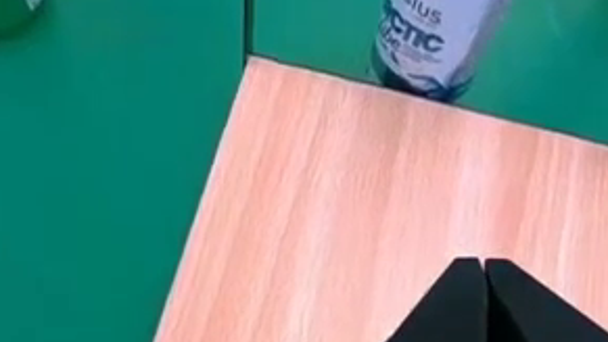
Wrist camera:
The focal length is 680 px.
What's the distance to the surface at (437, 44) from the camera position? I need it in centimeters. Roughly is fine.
30 cm
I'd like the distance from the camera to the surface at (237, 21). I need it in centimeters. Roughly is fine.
40 cm
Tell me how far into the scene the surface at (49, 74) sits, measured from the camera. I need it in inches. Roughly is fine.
15 in
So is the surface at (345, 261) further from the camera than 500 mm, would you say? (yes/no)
no
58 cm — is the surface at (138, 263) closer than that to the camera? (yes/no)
yes
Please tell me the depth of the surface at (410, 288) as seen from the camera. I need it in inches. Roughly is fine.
11 in
